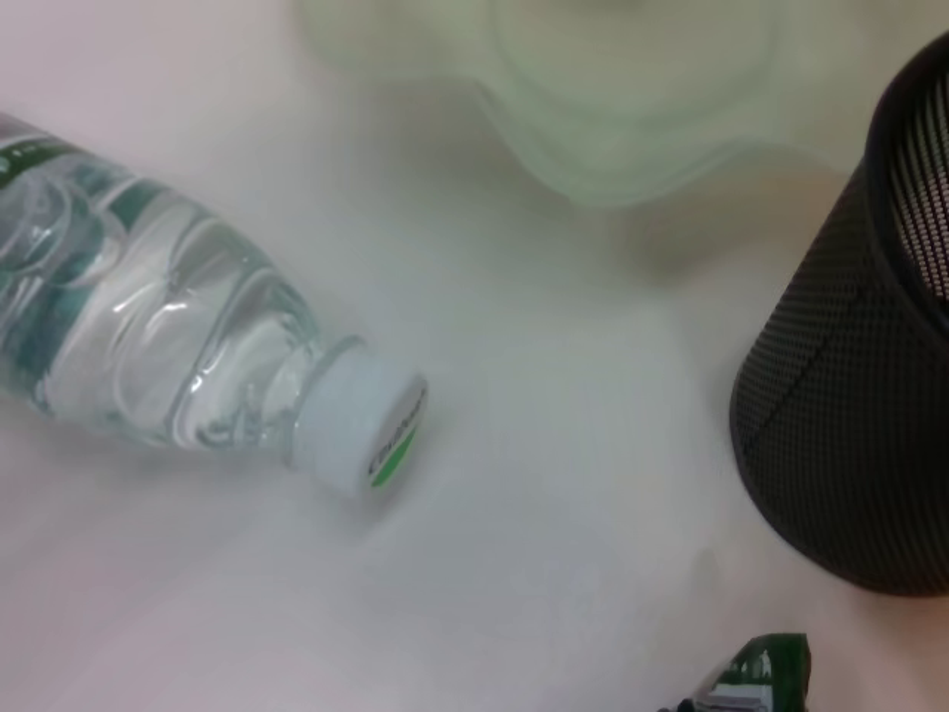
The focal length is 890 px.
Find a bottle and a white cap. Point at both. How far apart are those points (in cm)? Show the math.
Bottle: pixel (153, 330), depth ≈ 19.1 cm
White cap: pixel (364, 408), depth ≈ 18.7 cm
Gap in the image plane ≈ 4.8 cm
Depth gap = 19.1 - 18.7 = 0.4 cm
Distance = √(gap in the image plane² + depth gap²) = √(4.8² + 0.4²) = 4.8 cm
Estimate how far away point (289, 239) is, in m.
0.260
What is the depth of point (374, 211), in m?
0.263
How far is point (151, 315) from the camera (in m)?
0.191
